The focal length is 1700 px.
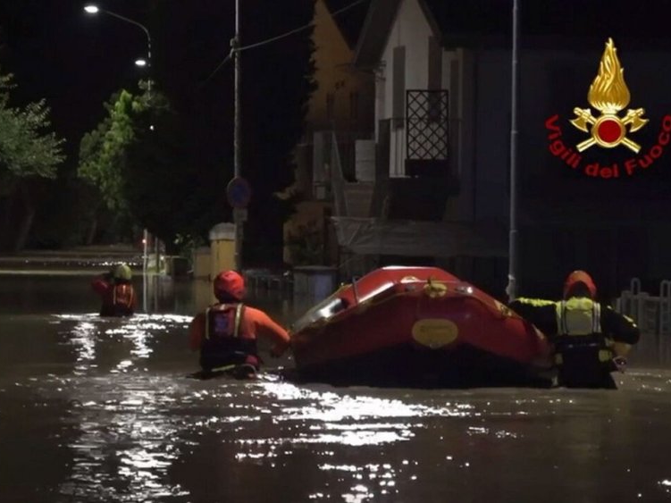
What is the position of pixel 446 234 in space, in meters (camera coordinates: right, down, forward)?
(2.52, -0.39, 38.69)

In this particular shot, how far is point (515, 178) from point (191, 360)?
10923 millimetres

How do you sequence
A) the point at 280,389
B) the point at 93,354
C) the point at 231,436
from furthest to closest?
the point at 93,354 > the point at 280,389 > the point at 231,436

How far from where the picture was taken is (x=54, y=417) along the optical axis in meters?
15.6

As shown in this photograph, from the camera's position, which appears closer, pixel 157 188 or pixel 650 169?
pixel 650 169

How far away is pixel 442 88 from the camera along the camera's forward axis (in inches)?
1635

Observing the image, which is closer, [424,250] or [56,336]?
[56,336]

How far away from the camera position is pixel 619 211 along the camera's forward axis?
1569 inches

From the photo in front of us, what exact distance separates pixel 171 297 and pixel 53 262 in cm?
3781

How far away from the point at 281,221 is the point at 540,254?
17825mm

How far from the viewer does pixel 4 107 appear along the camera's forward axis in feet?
205

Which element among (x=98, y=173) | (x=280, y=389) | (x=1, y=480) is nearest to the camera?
(x=1, y=480)

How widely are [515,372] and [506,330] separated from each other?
62 centimetres

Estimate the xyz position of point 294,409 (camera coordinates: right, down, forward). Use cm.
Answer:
(-39, 150, 1614)

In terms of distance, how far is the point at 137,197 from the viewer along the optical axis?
191ft

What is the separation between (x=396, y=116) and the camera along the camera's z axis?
43879 millimetres

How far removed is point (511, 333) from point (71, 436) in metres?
5.55

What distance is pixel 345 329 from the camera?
18078mm

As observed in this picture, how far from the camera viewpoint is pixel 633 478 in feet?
40.1

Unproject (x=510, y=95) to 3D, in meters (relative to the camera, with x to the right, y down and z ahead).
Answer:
(4.15, -3.71, 40.32)

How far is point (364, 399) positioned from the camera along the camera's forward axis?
1695cm

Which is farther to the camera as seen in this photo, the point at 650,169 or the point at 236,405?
the point at 650,169

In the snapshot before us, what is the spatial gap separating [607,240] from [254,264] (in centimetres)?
1864
